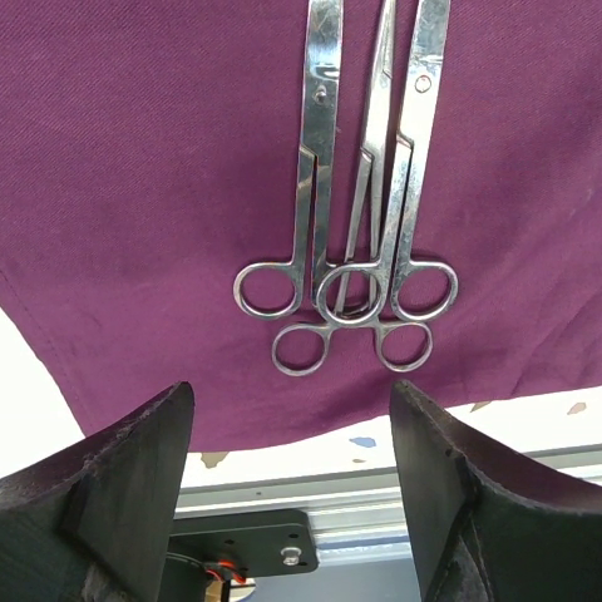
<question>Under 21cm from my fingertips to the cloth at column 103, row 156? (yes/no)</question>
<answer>yes</answer>
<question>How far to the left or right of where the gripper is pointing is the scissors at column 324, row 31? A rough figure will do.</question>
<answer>1cm right or so.</answer>
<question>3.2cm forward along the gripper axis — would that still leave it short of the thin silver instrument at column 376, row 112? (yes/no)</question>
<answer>yes</answer>
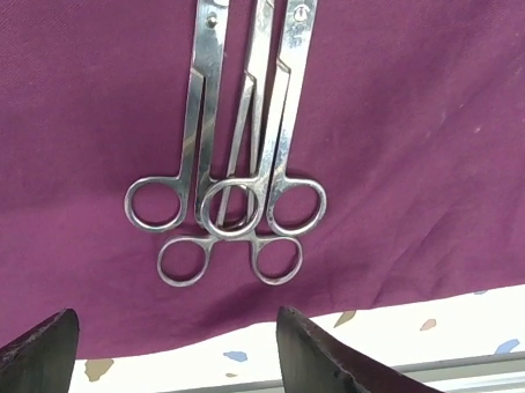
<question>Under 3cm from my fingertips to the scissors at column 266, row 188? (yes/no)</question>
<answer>no</answer>
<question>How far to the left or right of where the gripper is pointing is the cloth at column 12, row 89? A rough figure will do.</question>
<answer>6cm left or so.</answer>
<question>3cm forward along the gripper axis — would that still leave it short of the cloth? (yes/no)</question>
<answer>yes</answer>
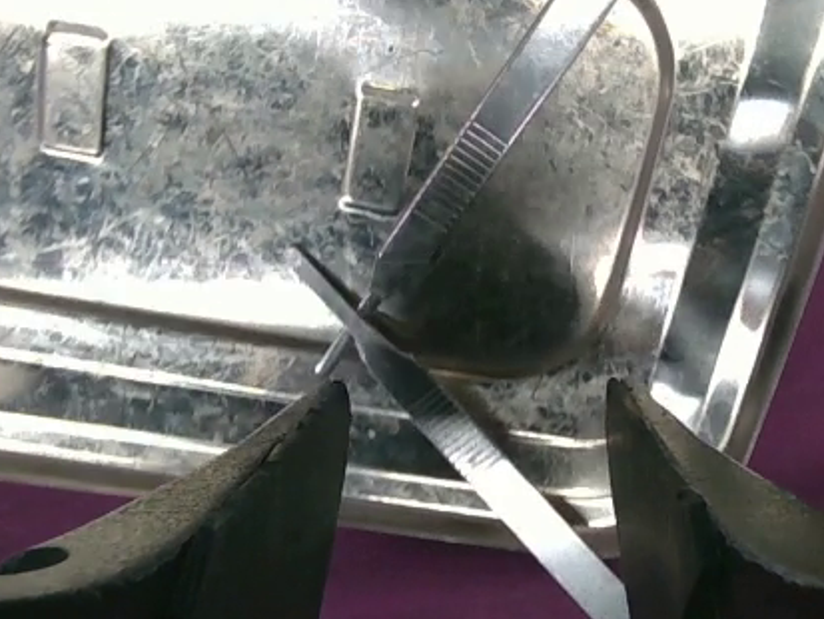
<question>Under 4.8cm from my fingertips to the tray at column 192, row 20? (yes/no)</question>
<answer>no</answer>
